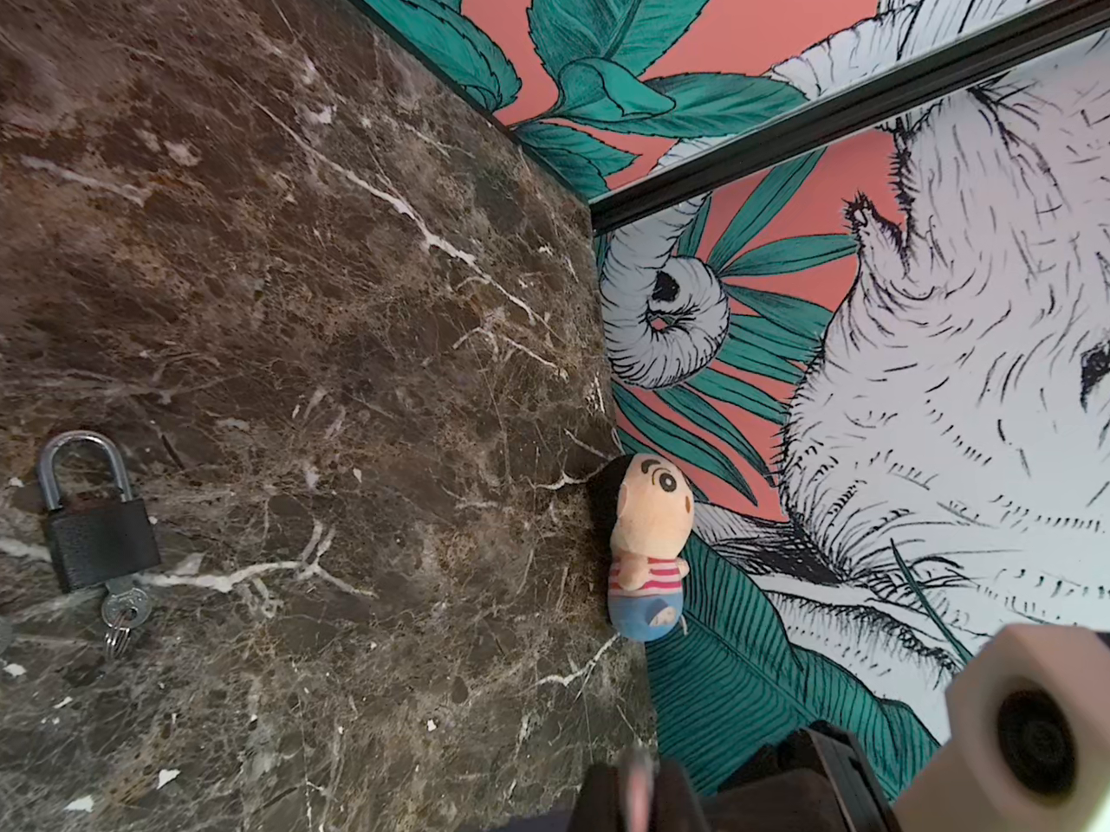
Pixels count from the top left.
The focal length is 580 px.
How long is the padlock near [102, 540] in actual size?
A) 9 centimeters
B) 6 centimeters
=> B) 6 centimeters
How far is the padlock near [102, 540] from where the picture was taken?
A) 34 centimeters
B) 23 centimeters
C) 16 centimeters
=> B) 23 centimeters
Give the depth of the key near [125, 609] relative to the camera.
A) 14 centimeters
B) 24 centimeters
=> B) 24 centimeters
